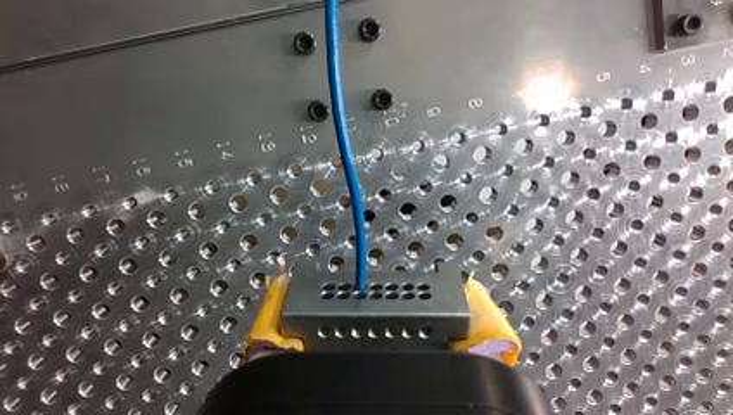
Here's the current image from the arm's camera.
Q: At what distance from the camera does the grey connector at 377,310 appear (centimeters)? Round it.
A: 11 centimeters
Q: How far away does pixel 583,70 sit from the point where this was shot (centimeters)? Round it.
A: 24 centimeters
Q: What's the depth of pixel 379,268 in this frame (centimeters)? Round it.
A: 26 centimeters
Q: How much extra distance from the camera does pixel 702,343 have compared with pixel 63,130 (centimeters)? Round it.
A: 4 centimeters
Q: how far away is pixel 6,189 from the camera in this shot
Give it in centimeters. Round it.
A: 25 centimeters
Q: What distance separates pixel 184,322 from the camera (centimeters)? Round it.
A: 26 centimeters
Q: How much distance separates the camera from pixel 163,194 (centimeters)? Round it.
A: 25 centimeters
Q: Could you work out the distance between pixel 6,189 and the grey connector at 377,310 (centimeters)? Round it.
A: 23 centimeters
